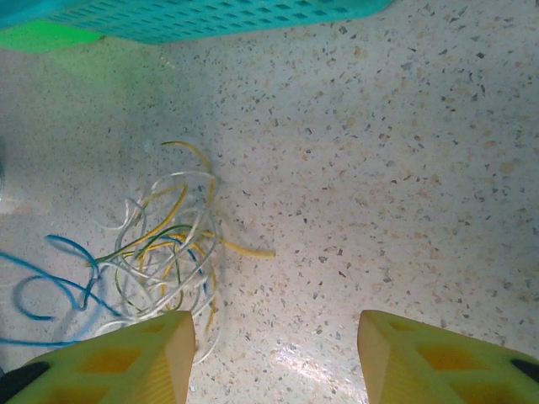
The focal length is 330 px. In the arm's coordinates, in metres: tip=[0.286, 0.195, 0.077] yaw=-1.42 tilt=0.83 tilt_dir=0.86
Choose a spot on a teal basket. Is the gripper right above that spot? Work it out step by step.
Teal basket: pixel (146, 21)
Going straight down, the gripper lands at: (363, 298)
Error right in the image ≈ -0.098 m
Error up in the image ≈ 0.149 m
Image right, in the arm's axes = (cos(yaw), sin(yaw)) = (cos(-1.42), sin(-1.42)) = (0.150, -0.989)
Image up, in the arm's axes = (-sin(yaw), cos(yaw)) = (0.989, 0.150)
Move = error right × image right + error up × image up = -0.098 × (0.150, -0.989) + 0.149 × (0.989, 0.150) = (0.133, 0.119) m
New position = tip + move = (0.286, 0.195) + (0.133, 0.119) = (0.419, 0.314) m
Distance to move = √(0.133² + 0.119²) = 0.178 m
Lined up (within 0.02 m)? 0.178 ≥ 0.02, so no
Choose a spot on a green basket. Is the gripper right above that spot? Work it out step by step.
Green basket: pixel (38, 37)
Going straight down, the gripper lands at: (363, 298)
Error right in the image ≈ -0.279 m
Error up in the image ≈ 0.217 m
Image right, in the arm's axes = (cos(yaw), sin(yaw)) = (cos(-1.42), sin(-1.42)) = (0.150, -0.989)
Image up, in the arm's axes = (-sin(yaw), cos(yaw)) = (0.989, 0.150)
Move = error right × image right + error up × image up = -0.279 × (0.150, -0.989) + 0.217 × (0.989, 0.150) = (0.173, 0.308) m
New position = tip + move = (0.286, 0.195) + (0.173, 0.308) = (0.459, 0.503) m
Distance to move = √(0.173² + 0.308²) = 0.353 m
Lined up (within 0.02 m)? 0.353 ≥ 0.02, so no
